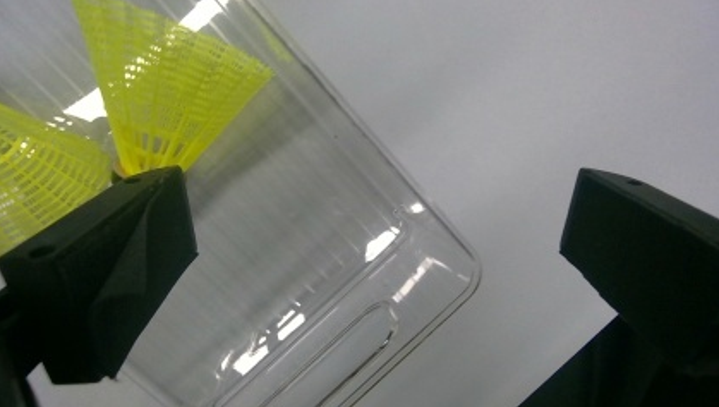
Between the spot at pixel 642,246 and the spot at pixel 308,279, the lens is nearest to the spot at pixel 642,246.
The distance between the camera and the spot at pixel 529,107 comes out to 19 cm.
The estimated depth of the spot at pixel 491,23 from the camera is 18 cm.
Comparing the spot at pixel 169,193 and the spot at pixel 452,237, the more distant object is the spot at pixel 452,237.
